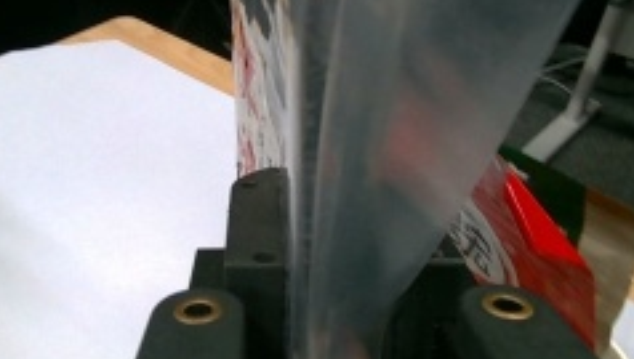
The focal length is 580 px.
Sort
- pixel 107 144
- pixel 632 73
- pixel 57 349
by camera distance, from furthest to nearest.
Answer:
pixel 632 73 > pixel 107 144 > pixel 57 349

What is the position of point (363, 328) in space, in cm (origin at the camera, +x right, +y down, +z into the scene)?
(0.6, 2.0, 8.0)

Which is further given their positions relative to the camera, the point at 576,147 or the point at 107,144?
the point at 576,147

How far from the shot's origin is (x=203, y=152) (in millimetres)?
551

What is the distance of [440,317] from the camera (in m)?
0.082

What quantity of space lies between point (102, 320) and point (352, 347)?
1.197 ft

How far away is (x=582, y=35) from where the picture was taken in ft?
6.878

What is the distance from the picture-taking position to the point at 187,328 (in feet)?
0.226

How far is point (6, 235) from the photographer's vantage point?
45.5cm

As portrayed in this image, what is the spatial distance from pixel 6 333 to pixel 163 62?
38.1cm

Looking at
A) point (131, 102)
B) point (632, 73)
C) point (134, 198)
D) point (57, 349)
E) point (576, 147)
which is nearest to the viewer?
point (57, 349)

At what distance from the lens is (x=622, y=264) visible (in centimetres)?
25.8

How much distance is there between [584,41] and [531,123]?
19.77 inches

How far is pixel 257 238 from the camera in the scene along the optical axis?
0.086 metres

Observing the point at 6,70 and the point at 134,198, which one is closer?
the point at 134,198

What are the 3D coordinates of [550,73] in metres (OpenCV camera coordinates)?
(0.791, -0.364, 2.039)

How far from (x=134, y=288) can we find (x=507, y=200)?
0.312 meters

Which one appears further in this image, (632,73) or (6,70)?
(632,73)

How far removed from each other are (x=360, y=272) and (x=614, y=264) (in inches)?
8.65

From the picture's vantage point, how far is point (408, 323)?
0.269 ft

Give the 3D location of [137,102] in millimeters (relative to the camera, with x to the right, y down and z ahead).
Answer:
(-194, -83, 611)

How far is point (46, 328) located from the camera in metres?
0.392

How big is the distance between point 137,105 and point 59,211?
0.167 meters
